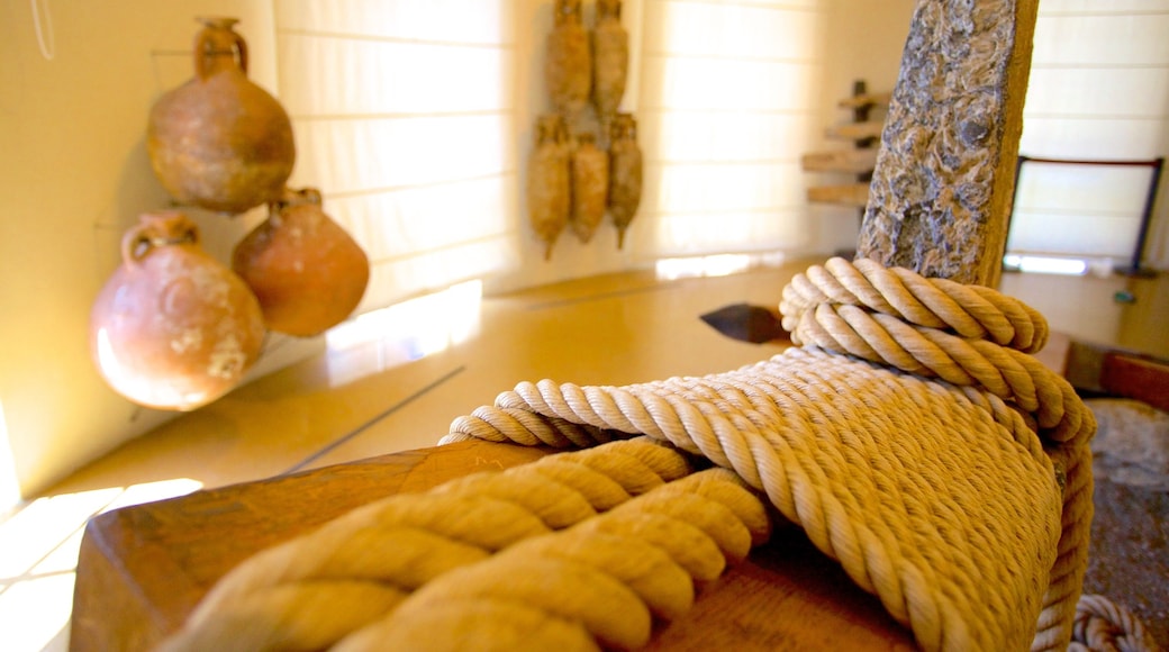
Query: Depth difference? the surface at (317, 127) vs. the surface at (23, 550). Answer in a sentence.
Result: Along the optical axis, the surface at (317, 127) lies beyond the surface at (23, 550) by 1.10 m.
Query: From this vantage point, how far off is the terracotta vessel at (172, 319)? Answer in a sentence.
Result: The terracotta vessel at (172, 319) has a depth from the camera of 2.34 m.
Query: Would you say the surface at (116, 331) lies more than 1 m from where the camera is? Return a boolean.
Result: true
